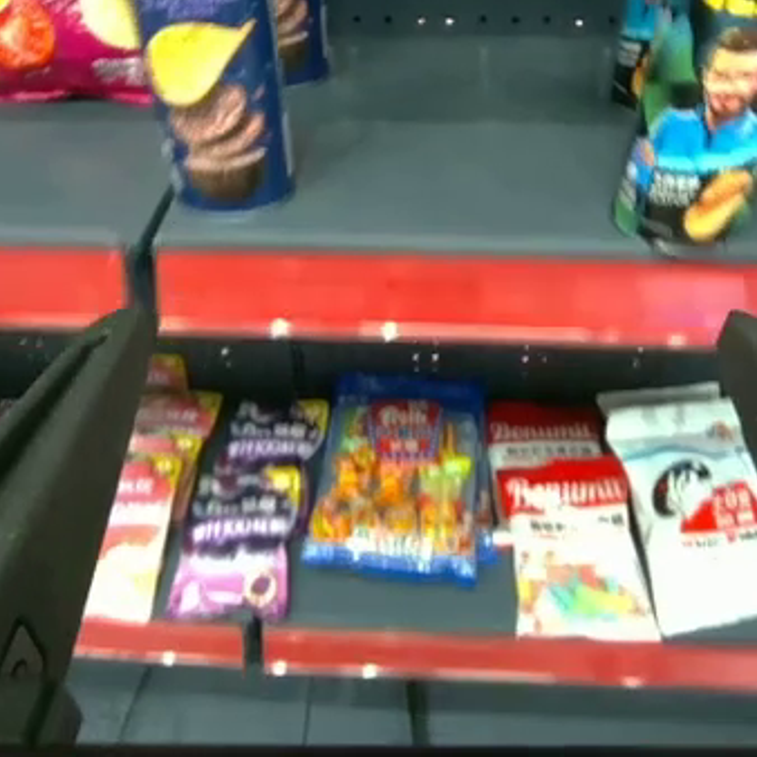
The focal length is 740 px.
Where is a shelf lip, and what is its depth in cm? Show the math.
Pixel: (328, 296)
Edge pixels: (627, 343), (629, 261)
Apparent size = √((629 − 627)² + (343 − 261)²) = 82 px
Real size ≈ 4.0 cm
Distance from the camera = focal length × real size / apparent size = 740 × 4.0 / 82 = 36.1 cm
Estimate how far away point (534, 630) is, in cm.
64.4
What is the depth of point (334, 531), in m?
0.681
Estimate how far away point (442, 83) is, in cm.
50.4
